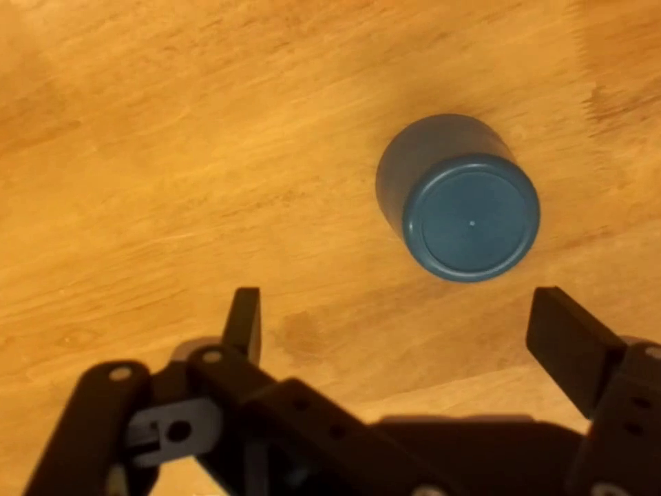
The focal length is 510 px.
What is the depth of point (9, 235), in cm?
33.0
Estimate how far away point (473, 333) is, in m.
0.316
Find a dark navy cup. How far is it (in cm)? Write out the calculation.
Pixel: (458, 200)
Opposite edges: (402, 237), (513, 158)
Size in the image = √((513 - 402)² + (237 - 158)²) = 136 px
True size ≈ 5.5 cm
Depth = focal length · true size / size in the image = 510 · 5.5 / 136 = 20.6 cm
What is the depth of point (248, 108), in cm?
28.7
